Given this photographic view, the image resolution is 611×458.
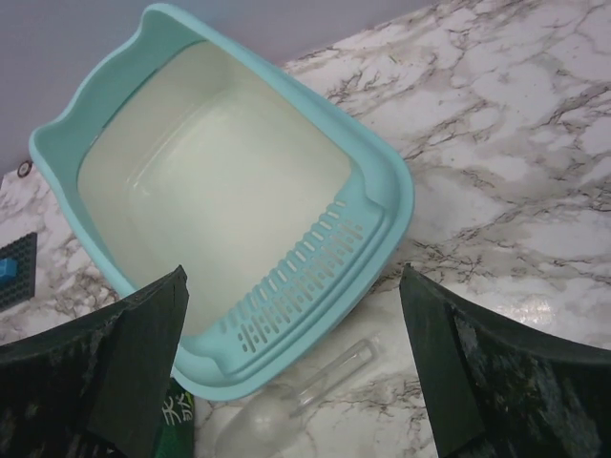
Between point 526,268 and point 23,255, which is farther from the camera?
point 23,255

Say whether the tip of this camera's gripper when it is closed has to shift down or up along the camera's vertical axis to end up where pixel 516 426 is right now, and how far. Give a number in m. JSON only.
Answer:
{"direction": "down", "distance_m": 0.017}

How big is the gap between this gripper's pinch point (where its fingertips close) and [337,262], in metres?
0.203

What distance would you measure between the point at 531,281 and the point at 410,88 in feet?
0.947

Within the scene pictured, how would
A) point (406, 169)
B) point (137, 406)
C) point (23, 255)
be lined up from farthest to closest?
point (23, 255)
point (406, 169)
point (137, 406)

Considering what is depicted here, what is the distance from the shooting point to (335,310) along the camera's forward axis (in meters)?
0.347

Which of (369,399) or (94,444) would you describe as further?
(369,399)

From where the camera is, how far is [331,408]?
16.17 inches

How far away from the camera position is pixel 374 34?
1.835 ft

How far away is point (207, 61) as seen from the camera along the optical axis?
568 millimetres

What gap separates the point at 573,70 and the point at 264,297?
1.438 feet

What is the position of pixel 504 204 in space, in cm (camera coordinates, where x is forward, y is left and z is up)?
(41.3, -21.8, 2.9)

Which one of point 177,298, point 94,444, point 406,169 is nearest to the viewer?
point 94,444

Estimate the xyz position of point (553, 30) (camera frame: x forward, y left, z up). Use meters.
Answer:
(0.457, -0.302, 0.248)

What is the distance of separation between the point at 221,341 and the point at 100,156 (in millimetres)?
391

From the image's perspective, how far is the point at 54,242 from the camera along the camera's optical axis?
67.2 centimetres

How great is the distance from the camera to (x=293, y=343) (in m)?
0.349

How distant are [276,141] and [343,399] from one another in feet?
1.177

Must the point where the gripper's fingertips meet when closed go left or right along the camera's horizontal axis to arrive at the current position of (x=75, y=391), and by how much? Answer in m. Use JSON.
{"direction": "left", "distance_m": 0.043}

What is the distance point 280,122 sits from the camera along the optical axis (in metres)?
0.562

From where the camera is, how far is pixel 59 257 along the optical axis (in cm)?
65.5

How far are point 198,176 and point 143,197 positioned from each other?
0.364 feet

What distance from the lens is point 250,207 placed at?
0.535m

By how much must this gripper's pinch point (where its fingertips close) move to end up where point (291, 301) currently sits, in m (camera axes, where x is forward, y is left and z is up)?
(0.205, 0.009, -0.047)

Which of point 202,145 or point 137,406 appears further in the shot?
point 202,145

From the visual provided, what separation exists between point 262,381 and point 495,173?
0.340 m

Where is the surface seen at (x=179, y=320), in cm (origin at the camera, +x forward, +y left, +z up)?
(14.0, 4.8, -3.3)
